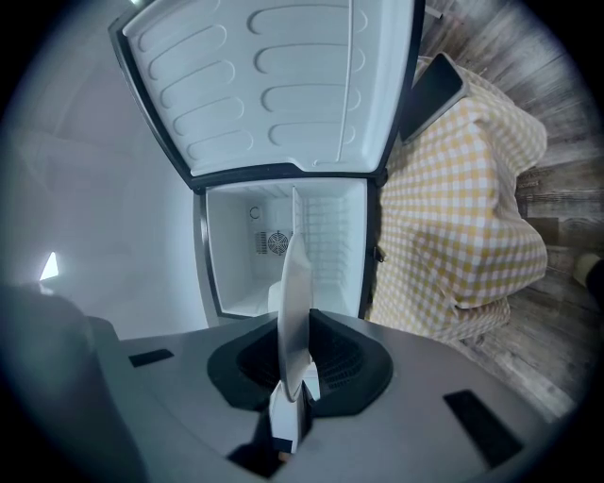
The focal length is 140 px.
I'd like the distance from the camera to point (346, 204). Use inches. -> 18
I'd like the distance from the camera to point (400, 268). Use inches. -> 10
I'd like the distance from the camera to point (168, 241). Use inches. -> 55
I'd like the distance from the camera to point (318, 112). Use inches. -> 7
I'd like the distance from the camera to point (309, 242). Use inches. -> 22
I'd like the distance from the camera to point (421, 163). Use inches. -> 7
